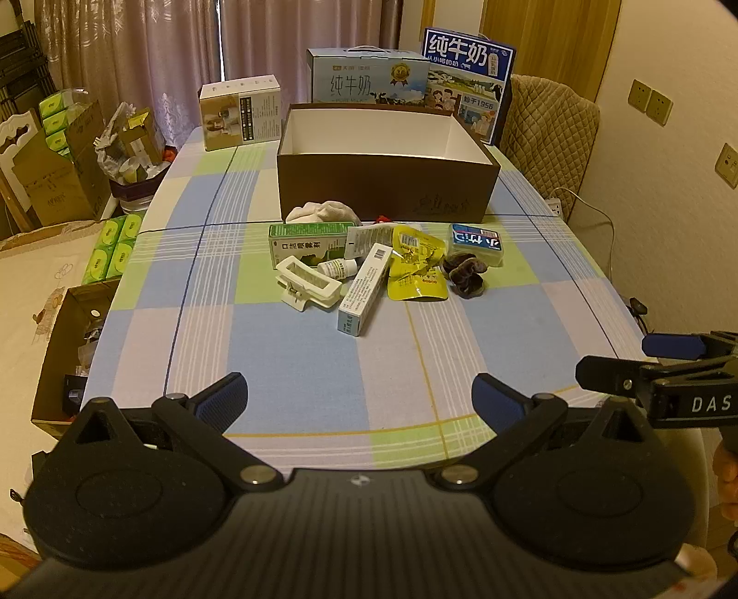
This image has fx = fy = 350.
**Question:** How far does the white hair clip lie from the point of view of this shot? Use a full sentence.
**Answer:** In this image, the depth of the white hair clip is roughly 0.411 m.

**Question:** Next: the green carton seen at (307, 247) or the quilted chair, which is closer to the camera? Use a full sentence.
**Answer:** Of the two, the green carton seen at (307, 247) and the quilted chair, the one nearest the camera is the green carton.

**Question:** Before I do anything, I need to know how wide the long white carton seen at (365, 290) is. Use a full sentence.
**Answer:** For the long white carton seen at (365, 290), the width is 0.033 m.

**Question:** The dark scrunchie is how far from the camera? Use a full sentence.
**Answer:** The distance between the lens and the dark scrunchie is 0.423 m.

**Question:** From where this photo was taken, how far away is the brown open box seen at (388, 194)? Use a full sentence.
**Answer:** In camera coordinates, the brown open box seen at (388, 194) has a depth of 0.510 m.

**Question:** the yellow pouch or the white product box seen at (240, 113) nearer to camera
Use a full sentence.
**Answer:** The yellow pouch and the white product box seen at (240, 113) differ in depth, and the closer of them is the yellow pouch.

